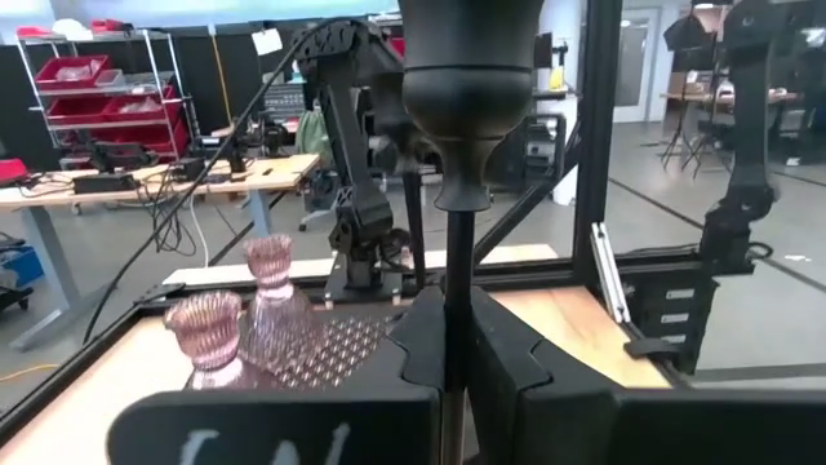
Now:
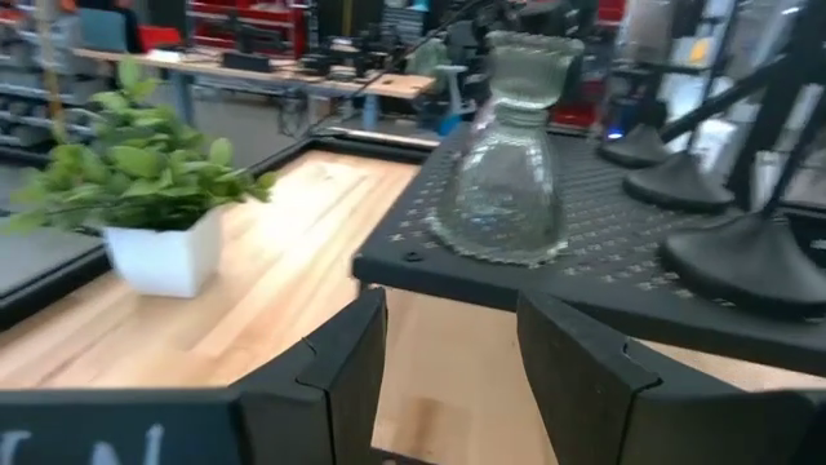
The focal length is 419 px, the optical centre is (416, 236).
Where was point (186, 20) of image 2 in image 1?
[50, 134]
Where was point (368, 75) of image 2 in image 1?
[248, 167]
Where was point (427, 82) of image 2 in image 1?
[310, 161]
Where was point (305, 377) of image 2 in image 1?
on the gripper
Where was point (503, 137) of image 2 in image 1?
moved
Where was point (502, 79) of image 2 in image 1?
moved
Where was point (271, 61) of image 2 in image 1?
[135, 175]
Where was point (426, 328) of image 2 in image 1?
out of view
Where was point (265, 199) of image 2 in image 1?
out of view
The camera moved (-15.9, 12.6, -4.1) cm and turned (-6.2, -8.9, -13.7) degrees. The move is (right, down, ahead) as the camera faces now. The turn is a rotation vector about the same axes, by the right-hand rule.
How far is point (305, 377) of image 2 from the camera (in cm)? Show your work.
In image 1: it moves with the camera, so can't triangulate
Depth ≈ 6.1 cm
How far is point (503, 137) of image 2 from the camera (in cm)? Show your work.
In image 1: it moved, so can't triangulate
Depth ≈ 18.9 cm
